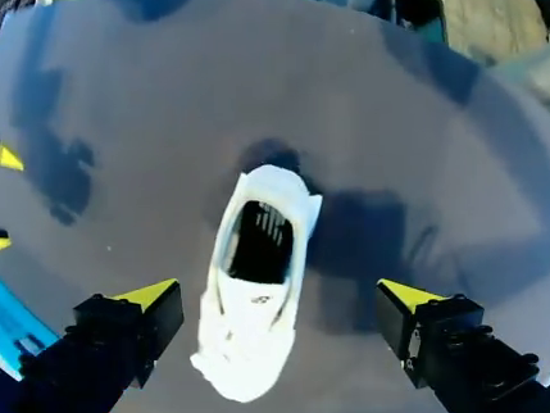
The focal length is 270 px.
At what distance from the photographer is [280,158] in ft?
0.986

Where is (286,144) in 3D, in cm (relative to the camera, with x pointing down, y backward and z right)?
(-7.0, -29.9, 1.3)

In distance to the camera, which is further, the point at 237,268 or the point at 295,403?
the point at 295,403

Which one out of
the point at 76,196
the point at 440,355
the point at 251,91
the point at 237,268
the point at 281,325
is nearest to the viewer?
the point at 440,355

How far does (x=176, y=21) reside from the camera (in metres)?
0.296

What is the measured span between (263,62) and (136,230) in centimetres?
26.5

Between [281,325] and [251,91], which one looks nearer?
[281,325]

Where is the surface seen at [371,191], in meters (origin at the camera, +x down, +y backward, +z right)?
(-0.016, -0.297, 0.110)

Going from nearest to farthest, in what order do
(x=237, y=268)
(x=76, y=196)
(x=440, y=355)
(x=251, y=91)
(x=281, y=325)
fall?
(x=440, y=355) < (x=281, y=325) < (x=237, y=268) < (x=251, y=91) < (x=76, y=196)

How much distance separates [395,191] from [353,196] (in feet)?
0.172

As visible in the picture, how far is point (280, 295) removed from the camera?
20.8cm

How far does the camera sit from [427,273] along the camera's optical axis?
29.9 cm

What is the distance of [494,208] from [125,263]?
51.2 cm

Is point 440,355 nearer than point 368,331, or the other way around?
point 440,355

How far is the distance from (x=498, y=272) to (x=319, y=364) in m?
0.290

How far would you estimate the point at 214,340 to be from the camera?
25.9cm

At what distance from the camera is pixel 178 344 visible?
0.327m

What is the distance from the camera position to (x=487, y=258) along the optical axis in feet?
0.956

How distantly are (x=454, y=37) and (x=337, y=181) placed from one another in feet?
4.234

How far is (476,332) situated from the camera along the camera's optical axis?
58 mm

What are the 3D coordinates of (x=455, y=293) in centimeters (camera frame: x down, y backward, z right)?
(12.5, -29.8, 24.5)

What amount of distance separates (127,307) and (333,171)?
0.262 metres

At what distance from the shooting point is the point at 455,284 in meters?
0.297
